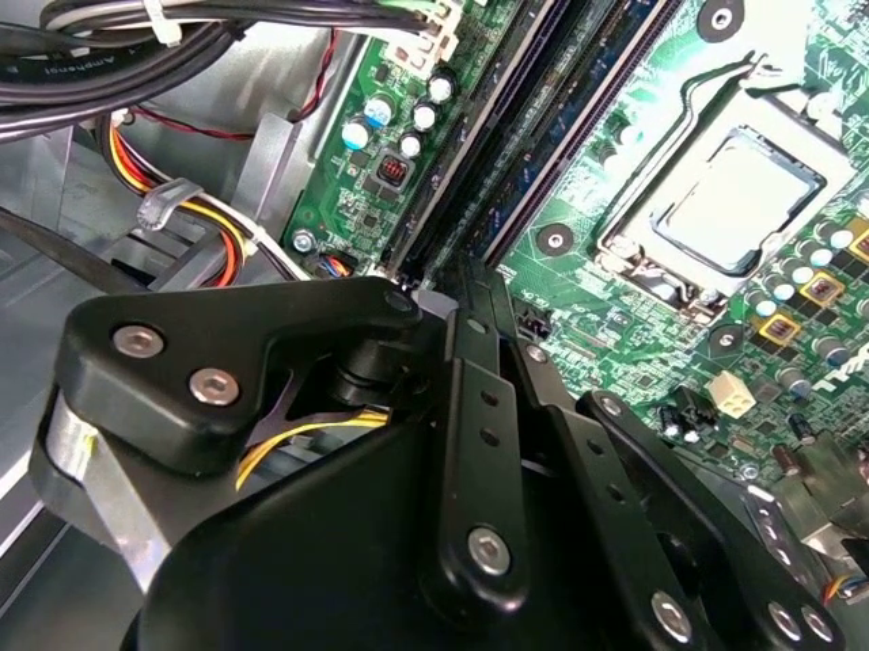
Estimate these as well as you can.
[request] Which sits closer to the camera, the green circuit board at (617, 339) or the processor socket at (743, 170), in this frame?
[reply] The processor socket
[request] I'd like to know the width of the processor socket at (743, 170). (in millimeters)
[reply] Roughly 52 mm
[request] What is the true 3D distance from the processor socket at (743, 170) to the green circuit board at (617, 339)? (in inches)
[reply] Roughly 2.7 in
